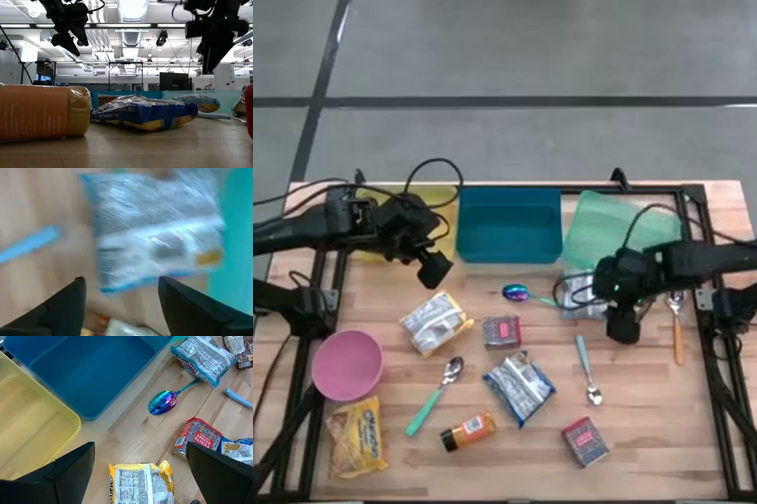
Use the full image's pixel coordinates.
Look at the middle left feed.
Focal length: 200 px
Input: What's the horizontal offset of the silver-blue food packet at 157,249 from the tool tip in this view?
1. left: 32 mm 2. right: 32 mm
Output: 2. right: 32 mm
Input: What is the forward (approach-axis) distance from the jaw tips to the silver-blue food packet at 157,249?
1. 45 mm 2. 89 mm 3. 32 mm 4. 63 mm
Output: 4. 63 mm
